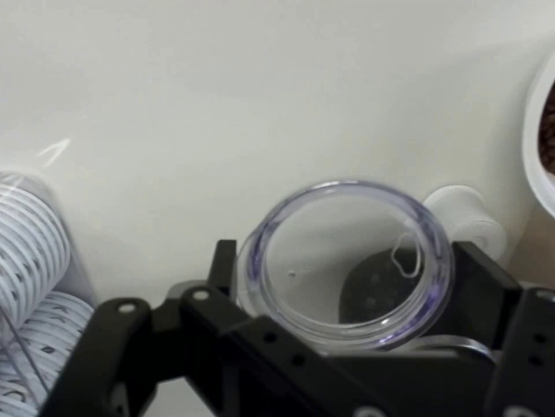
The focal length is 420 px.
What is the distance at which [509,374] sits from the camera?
80 millimetres

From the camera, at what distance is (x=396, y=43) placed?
0.267 meters

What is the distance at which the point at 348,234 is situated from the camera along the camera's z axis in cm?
32.6

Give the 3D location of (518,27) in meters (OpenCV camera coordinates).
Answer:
(0.146, -0.110, 0.265)

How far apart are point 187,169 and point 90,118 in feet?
0.238

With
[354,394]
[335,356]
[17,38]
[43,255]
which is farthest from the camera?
[43,255]

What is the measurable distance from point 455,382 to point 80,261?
1.019 feet

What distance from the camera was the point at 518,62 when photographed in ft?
0.900

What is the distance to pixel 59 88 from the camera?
0.895 ft

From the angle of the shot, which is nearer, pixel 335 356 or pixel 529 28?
pixel 335 356

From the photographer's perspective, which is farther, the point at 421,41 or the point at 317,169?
the point at 317,169

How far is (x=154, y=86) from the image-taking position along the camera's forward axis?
27.4 cm

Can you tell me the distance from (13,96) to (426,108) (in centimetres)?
27.3

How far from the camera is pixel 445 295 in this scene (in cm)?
16.3

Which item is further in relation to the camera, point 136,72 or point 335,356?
point 136,72

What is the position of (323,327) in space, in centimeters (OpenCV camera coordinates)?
(1.8, 4.8, 17.1)

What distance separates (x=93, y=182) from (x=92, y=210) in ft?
0.075

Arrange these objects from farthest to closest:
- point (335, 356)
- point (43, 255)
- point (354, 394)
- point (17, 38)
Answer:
point (43, 255) > point (17, 38) > point (335, 356) > point (354, 394)

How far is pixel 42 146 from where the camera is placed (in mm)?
290

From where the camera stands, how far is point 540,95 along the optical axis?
0.234 meters

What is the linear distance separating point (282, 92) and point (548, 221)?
205 mm

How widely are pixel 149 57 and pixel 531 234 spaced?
29.6 cm

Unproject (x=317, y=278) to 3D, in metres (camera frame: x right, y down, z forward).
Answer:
(0.032, 0.056, 0.342)
